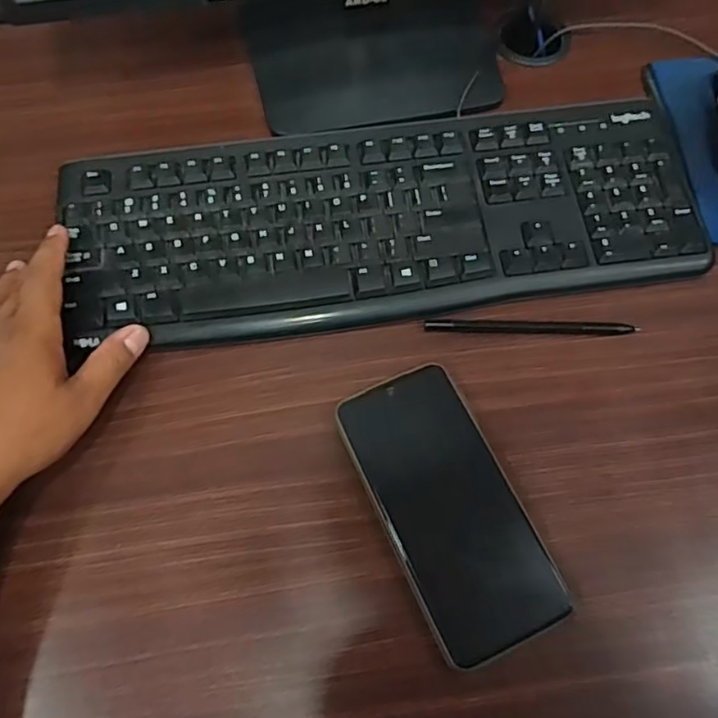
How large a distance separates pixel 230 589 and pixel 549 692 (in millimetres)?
183

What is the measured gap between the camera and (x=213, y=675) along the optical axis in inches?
13.15

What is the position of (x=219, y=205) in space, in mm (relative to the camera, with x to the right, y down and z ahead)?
(-96, -106, 426)

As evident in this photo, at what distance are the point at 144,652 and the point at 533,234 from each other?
0.350 m

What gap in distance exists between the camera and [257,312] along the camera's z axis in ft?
1.325

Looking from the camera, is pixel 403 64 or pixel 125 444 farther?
pixel 403 64

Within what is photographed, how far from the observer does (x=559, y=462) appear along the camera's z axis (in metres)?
0.372

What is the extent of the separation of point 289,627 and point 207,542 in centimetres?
6.8

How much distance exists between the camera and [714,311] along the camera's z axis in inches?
16.70

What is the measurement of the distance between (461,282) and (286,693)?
0.867 feet

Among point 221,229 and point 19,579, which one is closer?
point 19,579

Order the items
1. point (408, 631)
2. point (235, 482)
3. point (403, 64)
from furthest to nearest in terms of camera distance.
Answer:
1. point (403, 64)
2. point (235, 482)
3. point (408, 631)

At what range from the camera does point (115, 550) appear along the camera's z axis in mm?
360

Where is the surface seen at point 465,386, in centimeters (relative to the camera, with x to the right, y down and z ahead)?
(6.8, 1.7, 39.2)

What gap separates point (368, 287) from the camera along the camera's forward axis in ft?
1.332

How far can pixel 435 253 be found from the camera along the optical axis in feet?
1.355

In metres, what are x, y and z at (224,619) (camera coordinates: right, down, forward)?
(-0.075, 0.145, 0.345)

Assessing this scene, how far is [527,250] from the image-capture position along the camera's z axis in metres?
0.415

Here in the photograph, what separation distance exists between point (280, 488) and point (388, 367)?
0.331ft

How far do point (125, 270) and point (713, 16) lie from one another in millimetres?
537

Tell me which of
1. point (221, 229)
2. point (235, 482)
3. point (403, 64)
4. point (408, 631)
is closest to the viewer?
point (408, 631)

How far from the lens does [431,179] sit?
0.434 meters

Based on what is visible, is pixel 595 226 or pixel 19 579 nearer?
pixel 19 579
